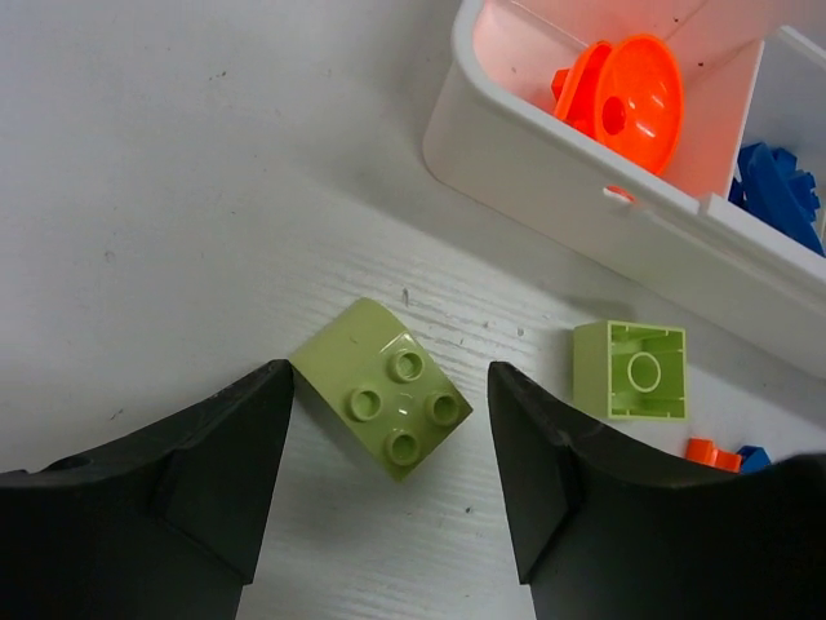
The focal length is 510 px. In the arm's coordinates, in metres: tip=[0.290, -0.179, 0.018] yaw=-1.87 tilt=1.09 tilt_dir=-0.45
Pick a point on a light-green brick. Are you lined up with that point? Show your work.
Light-green brick: at (385, 402)
Going straight down, the gripper lands at: (396, 372)
Gap right in the picture: about -0.005 m
Gap up in the picture: about -0.009 m
Picture right, in the arm's axes = (cos(yaw), sin(yaw)) = (cos(-1.87), sin(-1.87)) = (-0.295, -0.956)
Picture up, in the arm's axes = (-sin(yaw), cos(yaw)) = (0.956, -0.295)
Move = gap right * picture right + gap up * picture up = -0.005 * (-0.295, -0.956) + (-0.009) * (0.956, -0.295) = (-0.007, 0.007) m
Target = tip + move = (0.290, -0.179) + (-0.007, 0.007) = (0.283, -0.172) m
Distance to move = sqrt((-0.007)^2 + 0.007^2) = 0.010 m
Lined up (within 0.02 m)? 0.010 < 0.02, so yes
